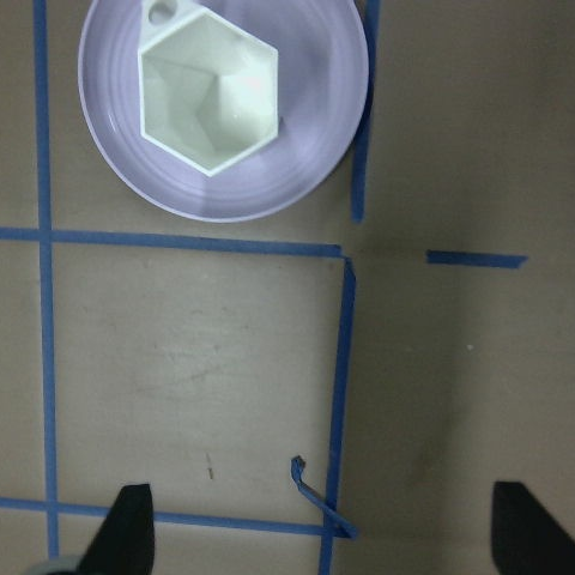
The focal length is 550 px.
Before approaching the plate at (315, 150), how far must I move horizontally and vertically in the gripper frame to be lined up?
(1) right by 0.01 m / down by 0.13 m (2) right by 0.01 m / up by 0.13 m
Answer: (2)
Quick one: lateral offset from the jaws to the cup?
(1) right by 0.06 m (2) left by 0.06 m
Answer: (2)
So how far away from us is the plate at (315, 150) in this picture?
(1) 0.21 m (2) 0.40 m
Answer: (2)
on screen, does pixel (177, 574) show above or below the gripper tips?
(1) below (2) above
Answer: (1)
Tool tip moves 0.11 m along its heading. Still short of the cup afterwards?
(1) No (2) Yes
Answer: (2)
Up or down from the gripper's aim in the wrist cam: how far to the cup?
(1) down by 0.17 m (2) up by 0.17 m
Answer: (2)
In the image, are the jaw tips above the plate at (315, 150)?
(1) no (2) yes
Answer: (1)
